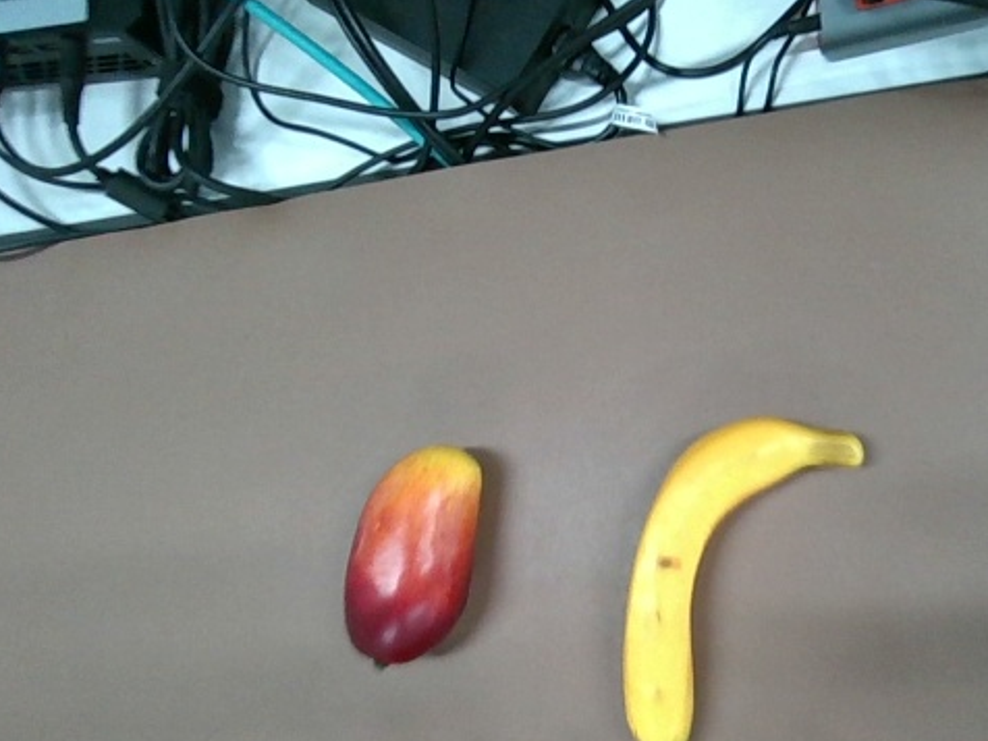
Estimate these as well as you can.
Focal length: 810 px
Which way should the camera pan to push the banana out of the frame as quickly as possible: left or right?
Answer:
Left
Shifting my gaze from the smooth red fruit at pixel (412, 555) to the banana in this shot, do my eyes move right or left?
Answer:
Right
